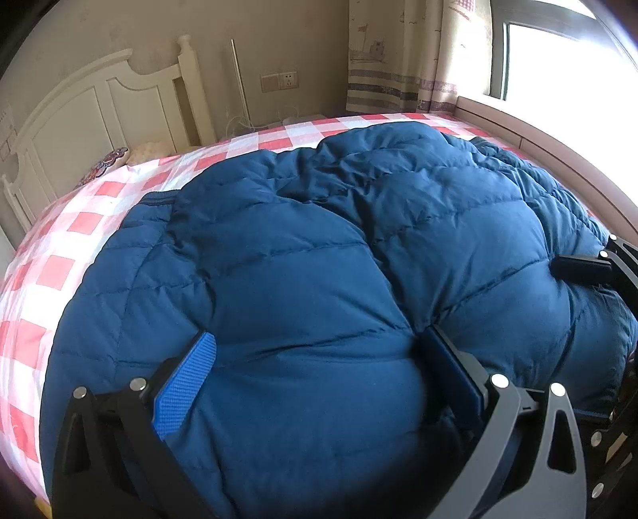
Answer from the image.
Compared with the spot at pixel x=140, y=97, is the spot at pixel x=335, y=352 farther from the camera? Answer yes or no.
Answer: No.
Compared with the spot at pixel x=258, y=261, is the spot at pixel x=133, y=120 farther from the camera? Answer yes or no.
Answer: Yes.
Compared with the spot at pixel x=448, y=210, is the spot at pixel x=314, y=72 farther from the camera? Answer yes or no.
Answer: Yes.
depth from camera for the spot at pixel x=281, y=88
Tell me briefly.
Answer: Somewhere near 92.6 centimetres.
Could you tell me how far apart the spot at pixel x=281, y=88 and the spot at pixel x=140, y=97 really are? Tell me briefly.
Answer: Around 67.4 centimetres.
